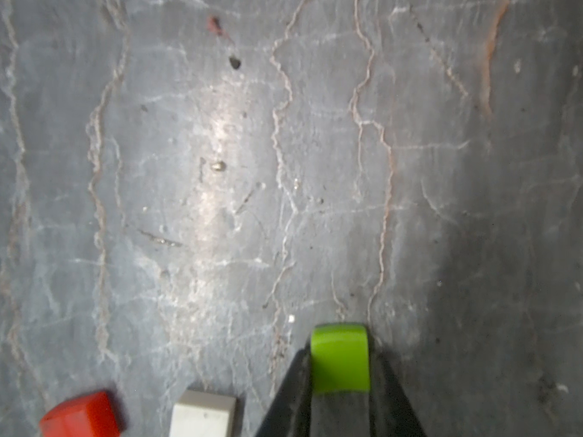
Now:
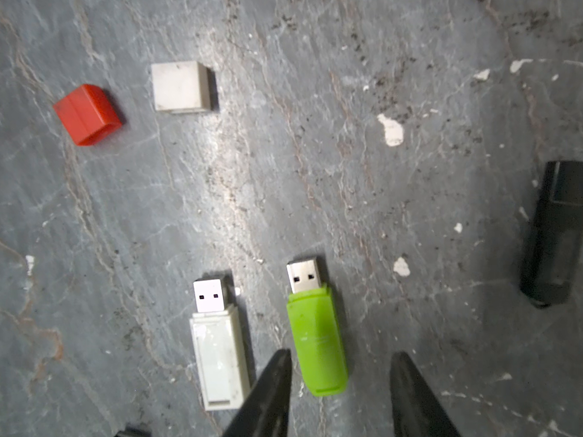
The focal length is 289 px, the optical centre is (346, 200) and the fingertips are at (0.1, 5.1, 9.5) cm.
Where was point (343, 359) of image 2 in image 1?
out of view
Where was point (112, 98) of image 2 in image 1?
[116, 402]
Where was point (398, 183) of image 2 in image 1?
out of view
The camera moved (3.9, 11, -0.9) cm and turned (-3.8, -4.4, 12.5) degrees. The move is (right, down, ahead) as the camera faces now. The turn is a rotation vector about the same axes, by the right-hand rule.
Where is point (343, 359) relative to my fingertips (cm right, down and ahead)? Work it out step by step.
In image 1: out of view, so can't triangulate
Depth ≈ 12.1 cm
Right of the camera ≈ -0.1 cm
Down from the camera ≈ 6.2 cm
From the fingertips = (right, down, depth) - fingertips = (-0.1, 6.2, 12.1) - (0.1, 5.1, 9.5) = (-0.2, 1.1, 2.6) cm
Between the fingers? no
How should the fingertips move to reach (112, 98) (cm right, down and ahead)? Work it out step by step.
In image 1: (116, 402)
Lens distortion: small
With the camera's turn undone = (116, 402) rotated by (3.8, 4.4, -12.5) degrees = (201, 404)
Parallax in y = 404 - 98 = 306 px
Pixels from centre = 404 - 200 = 204 px
Depth = (focal length * move down - pixels from centre * move ahead) / parallax = (289 * 11 - 204 * (-0.9)) / 306 = (3179 - (-183.6)) / 306 = 3362.6 / 306 = 11.0 cm
Right of the camera ≈ -8.9 cm
Down from the camera ≈ -3.7 cm
From the fingertips = (right, down, depth) - fingertips = (-8.9, -3.7, 11.0) - (0.1, 5.1, 9.5) = (-9.0, -8.8, 1.5) cm
Between the fingers? no
